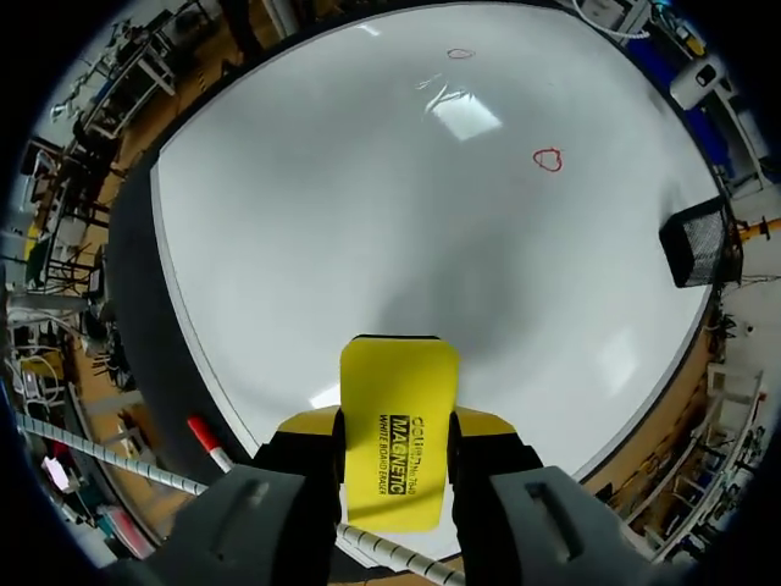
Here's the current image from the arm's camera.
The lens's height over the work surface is 6.6 in.
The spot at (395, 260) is 0.0 in above the work surface.
